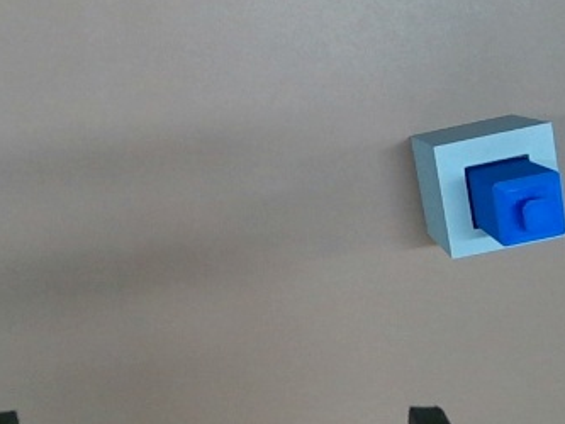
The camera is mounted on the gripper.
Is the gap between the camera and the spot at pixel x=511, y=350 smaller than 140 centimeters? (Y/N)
Y.
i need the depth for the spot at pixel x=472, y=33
55.5 centimeters.
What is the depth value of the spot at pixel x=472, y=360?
62.0 centimeters.
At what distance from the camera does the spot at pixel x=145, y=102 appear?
55.9 centimeters.
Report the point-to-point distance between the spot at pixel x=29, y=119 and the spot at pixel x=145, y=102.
10.2 centimeters.
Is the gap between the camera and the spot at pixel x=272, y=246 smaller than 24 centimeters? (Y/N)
N.
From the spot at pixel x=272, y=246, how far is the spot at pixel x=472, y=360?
21.6 centimeters.
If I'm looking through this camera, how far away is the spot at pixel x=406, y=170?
57.9 centimeters.
